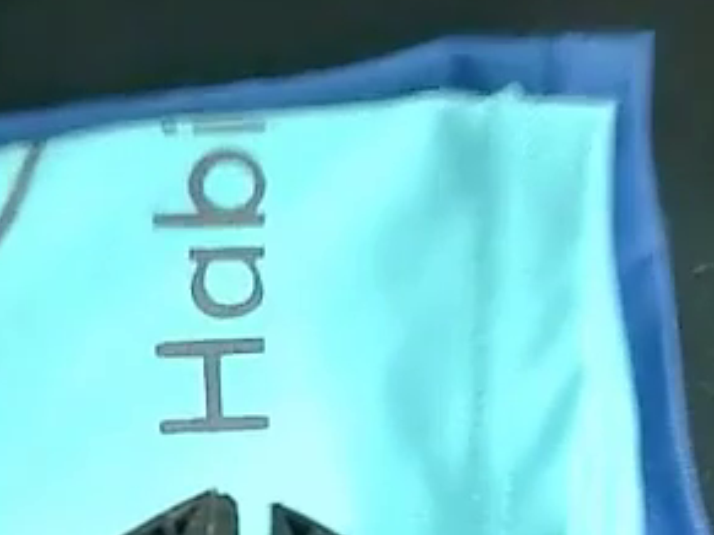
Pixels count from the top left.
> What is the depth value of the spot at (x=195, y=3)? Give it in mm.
241
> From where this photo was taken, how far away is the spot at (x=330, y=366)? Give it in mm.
221
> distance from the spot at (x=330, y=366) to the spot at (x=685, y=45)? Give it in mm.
112
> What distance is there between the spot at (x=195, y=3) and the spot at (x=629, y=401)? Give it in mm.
122
